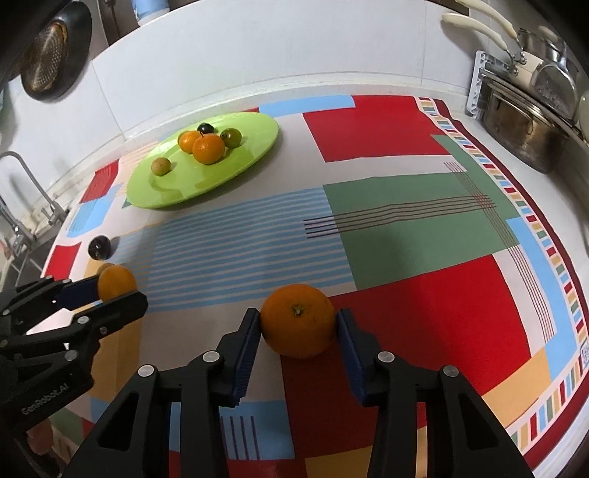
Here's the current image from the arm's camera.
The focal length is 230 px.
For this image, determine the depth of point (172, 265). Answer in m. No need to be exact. 0.17m or so.
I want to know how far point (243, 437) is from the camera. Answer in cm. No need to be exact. Depth: 10cm.
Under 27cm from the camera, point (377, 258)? Yes
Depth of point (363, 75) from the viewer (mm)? 295mm, roughly.
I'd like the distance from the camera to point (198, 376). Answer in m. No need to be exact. It's 0.06m away.
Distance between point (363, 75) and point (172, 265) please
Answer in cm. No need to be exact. Roughly 41cm.
